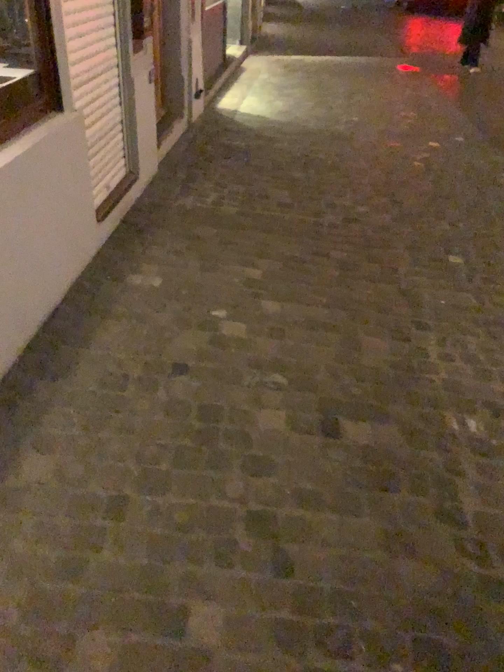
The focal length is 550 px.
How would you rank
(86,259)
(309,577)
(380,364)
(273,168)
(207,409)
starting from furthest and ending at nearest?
(273,168)
(86,259)
(380,364)
(207,409)
(309,577)

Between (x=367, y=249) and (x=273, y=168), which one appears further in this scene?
(x=273, y=168)

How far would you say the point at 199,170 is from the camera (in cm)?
393

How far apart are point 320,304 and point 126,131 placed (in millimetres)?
1570

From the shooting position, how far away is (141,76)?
3.29m

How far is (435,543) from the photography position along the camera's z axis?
1.52 metres

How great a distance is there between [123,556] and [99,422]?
0.49 meters

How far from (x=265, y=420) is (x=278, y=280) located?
100 centimetres

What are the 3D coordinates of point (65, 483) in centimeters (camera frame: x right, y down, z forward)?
(-52, 44, 156)

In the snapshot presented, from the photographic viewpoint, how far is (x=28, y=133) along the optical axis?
199cm

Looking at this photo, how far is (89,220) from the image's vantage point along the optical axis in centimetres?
261

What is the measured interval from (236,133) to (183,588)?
4.20m

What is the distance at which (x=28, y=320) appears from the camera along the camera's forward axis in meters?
2.10

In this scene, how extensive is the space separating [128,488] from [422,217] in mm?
2772

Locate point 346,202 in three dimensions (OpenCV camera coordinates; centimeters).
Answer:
(64, -85, 369)

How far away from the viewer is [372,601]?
1.36m

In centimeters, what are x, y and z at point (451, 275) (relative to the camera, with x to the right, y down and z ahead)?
(106, -28, 292)

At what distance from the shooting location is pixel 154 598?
4.29 feet

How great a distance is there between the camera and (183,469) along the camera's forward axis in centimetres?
164

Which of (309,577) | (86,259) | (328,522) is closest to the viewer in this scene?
(309,577)

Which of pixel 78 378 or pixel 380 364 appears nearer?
pixel 78 378

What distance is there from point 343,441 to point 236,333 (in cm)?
69

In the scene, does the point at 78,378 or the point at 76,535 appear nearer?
the point at 76,535
